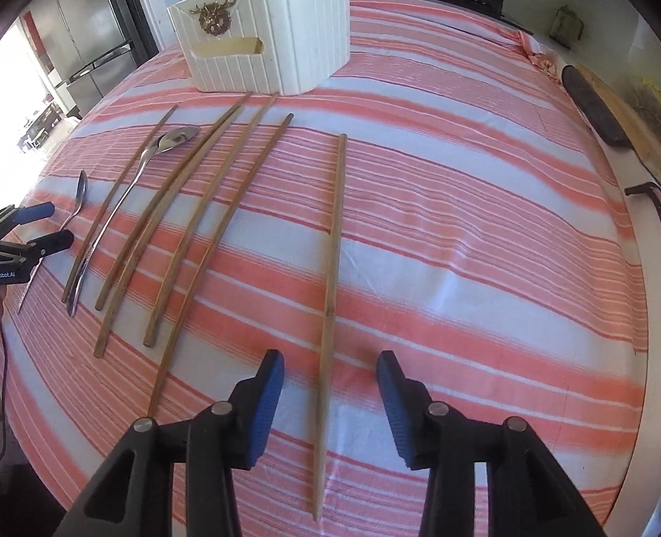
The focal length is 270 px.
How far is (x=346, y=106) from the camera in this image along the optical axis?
203 mm

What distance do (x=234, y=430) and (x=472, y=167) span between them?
208 millimetres

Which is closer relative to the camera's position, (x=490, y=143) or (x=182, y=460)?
(x=182, y=460)

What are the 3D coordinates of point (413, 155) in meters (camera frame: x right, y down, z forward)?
(0.059, -0.081, 0.176)

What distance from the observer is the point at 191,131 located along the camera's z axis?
0.202 metres

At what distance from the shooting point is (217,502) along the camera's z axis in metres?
0.039

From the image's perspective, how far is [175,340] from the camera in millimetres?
127

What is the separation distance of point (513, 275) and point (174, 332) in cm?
19.6

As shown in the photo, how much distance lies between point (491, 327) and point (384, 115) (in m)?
0.176

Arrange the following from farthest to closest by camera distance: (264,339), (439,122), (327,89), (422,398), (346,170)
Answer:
(327,89)
(439,122)
(346,170)
(264,339)
(422,398)

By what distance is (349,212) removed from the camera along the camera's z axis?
15.7cm

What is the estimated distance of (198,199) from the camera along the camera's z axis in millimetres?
166

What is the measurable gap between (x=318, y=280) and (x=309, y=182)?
6.7cm

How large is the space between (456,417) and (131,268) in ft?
0.635

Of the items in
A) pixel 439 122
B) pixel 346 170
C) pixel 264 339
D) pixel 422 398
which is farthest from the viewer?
pixel 439 122

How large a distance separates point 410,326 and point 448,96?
0.230 meters

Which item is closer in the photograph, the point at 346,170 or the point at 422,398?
the point at 422,398

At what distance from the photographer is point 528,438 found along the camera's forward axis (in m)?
0.054

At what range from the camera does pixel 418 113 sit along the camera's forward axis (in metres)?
0.198

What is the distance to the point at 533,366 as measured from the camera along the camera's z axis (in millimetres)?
113

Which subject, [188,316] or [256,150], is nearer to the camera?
[188,316]

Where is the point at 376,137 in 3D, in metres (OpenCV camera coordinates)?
(0.034, -0.098, 0.184)

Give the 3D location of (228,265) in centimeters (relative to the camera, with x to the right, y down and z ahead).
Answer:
(-5.7, -0.2, 14.5)
